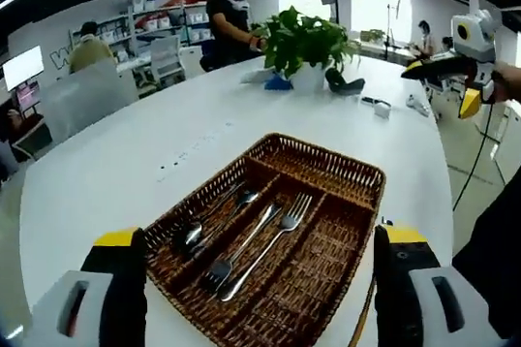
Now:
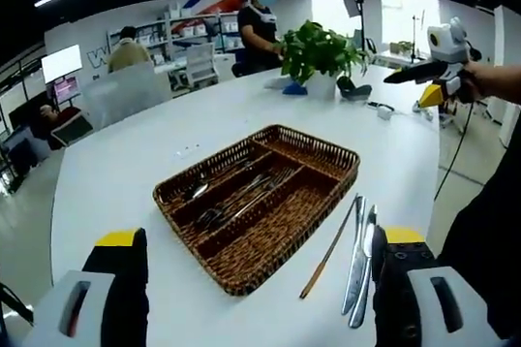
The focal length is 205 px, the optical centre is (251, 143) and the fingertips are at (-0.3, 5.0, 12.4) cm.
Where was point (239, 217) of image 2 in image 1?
[256, 272]
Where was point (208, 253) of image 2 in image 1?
[226, 327]
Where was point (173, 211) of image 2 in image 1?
[167, 281]
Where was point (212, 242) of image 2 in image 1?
[227, 313]
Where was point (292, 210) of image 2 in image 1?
[319, 252]
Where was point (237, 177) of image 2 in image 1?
[242, 217]
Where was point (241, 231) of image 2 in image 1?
[262, 291]
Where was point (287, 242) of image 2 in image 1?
[324, 298]
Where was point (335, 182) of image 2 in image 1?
[368, 213]
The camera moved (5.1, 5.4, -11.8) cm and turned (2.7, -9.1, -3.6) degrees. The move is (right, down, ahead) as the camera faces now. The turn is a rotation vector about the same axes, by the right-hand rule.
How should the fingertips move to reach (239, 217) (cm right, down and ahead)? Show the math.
In image 1: (256, 272)
Lens distortion: too large to triangulate
Depth by eye: about 29.7 cm
Right of the camera: about -1.8 cm
Down from the camera: about 11.3 cm
Offset = (right, down, depth) - fingertips = (-1.8, 11.3, 29.7) - (-0.3, 5.0, 12.4) = (-1.5, 6.3, 17.3) cm
If I closed now, would that point be between the fingertips? no
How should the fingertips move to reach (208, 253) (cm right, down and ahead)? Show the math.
In image 1: (226, 327)
Lens distortion: too large to triangulate
Depth by eye: about 27.1 cm
Right of the camera: about -6.5 cm
Down from the camera: about 16.5 cm
Offset = (right, down, depth) - fingertips = (-6.5, 16.5, 27.1) - (-0.3, 5.0, 12.4) = (-6.2, 11.5, 14.7) cm
If I closed now, would that point be between the fingertips? no
